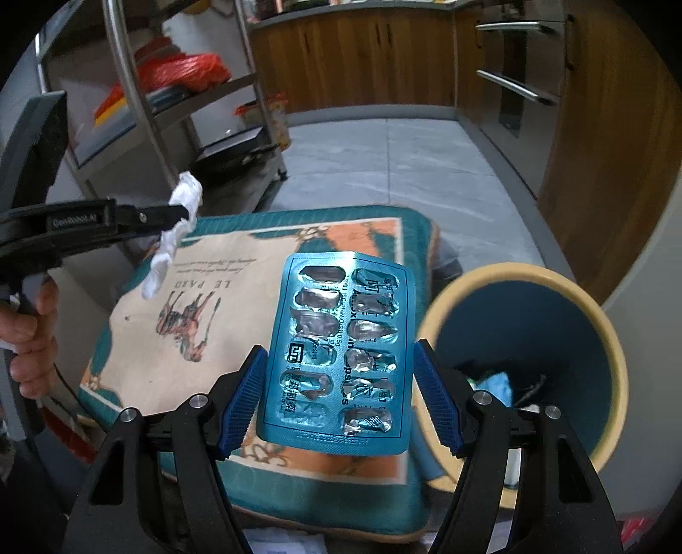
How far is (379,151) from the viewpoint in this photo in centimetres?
105.3

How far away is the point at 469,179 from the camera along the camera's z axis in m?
0.84

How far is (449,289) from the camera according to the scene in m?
0.25

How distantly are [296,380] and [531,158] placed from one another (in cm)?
81.2

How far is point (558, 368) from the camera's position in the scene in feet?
0.82

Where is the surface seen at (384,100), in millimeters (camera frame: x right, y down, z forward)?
(252, -1070, 1275)

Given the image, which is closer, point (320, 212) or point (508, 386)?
point (508, 386)

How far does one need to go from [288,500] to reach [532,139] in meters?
0.89

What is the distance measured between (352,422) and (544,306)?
0.948 feet

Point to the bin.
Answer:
(614,350)

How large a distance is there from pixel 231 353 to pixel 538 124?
0.84 meters

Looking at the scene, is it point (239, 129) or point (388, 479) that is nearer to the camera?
point (388, 479)

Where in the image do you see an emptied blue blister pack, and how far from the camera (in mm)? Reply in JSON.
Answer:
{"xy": [341, 341], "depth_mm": 113}

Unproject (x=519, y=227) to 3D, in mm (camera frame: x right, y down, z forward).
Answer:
(534, -163, 649)

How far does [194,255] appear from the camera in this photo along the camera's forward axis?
39.5cm

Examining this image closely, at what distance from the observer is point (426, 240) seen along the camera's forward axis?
0.37 meters

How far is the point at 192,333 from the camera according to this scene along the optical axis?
297mm

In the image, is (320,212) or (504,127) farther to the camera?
(504,127)

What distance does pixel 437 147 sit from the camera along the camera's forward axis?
3.394 ft
